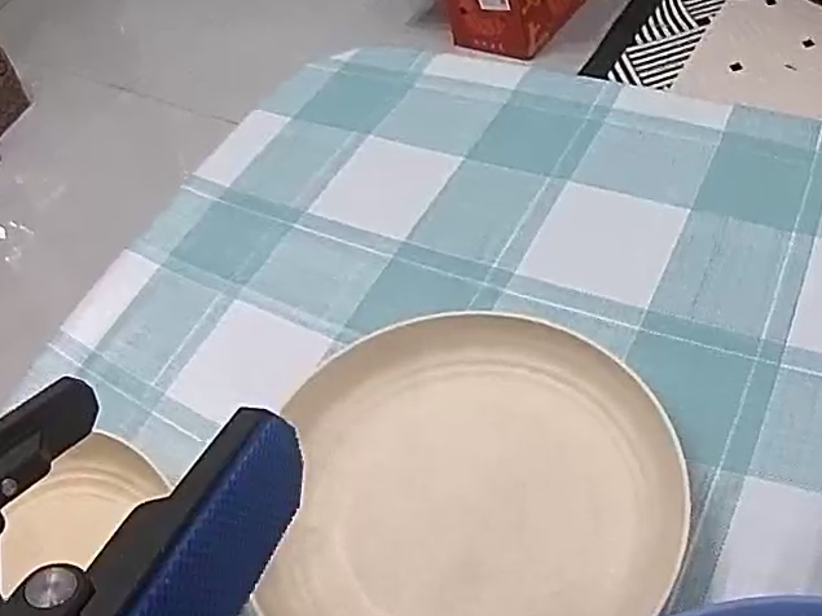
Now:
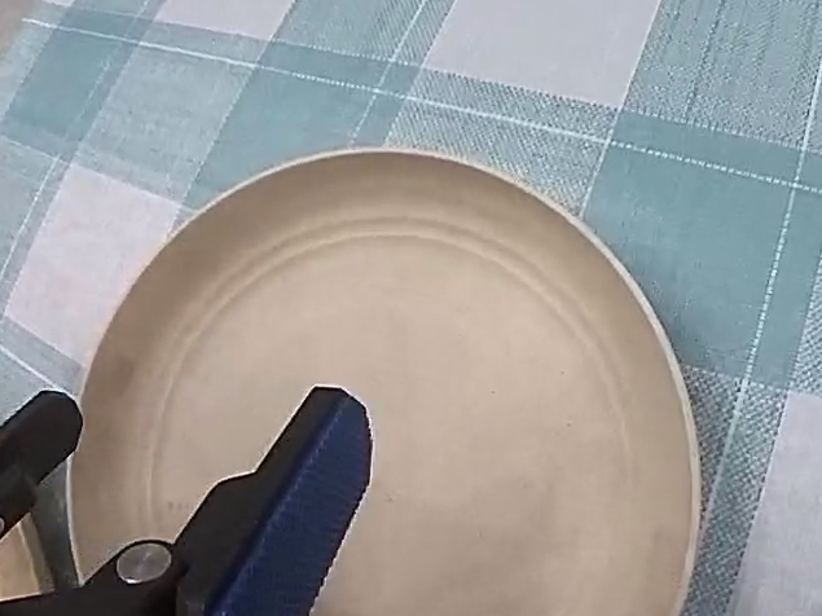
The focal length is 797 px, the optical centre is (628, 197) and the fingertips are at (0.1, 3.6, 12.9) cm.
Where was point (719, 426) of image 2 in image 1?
[701, 493]
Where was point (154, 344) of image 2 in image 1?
[312, 427]
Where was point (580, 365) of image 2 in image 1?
[616, 455]
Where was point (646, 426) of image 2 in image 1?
[657, 490]
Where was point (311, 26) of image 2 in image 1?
[433, 235]
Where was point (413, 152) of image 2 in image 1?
[520, 316]
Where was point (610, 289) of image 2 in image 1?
[641, 403]
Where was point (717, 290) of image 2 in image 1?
[703, 417]
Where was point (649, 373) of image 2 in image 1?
[664, 459]
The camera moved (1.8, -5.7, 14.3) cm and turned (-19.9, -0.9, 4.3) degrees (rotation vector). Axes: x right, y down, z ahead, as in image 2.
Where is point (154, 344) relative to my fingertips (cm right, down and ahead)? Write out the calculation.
Same point in image 1: (312, 427)
Lens distortion: too large to triangulate
Depth by eye ≈ 22.8 cm
Right of the camera ≈ -15.8 cm
Down from the camera ≈ 4.9 cm
Offset = (right, down, depth) - fingertips = (-15.8, 4.9, 22.8) - (0.1, 3.6, 12.9) = (-15.9, 1.3, 9.9) cm
Between the fingers? no
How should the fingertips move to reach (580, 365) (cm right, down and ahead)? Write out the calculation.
Same point in image 1: (616, 455)
Lens distortion: small
Corrected for the turn = (616, 455) rotated by (19.9, 0.9, -4.3) degrees = (637, 170)
Disparity in y = 170 - 365 = -195 px
Pixels from centre = 170 - 197 = -27 px
Depth = (focal length × move down - pixels from centre × move ahead) / disparity = (797 × (-5.7) - (-27) × 14.3) / (-195) = (-4542.9 - (-386.1)) / (-195) = -4156.8 / (-195) = 21.3 cm
Right of the camera = (x - centre x) × depth / focal length = (580 - 628) × 21.3 / 797 = -1.3 cm
Down from the camera = (y - centre y) × depth / focal length = (365 - 197) × 21.3 / 797 = 4.5 cm
Offset = (right, down, depth) - fingertips = (-1.3, 4.5, 21.3) - (0.1, 3.6, 12.9) = (-1.4, 0.9, 8.4) cm
Between the fingers? no
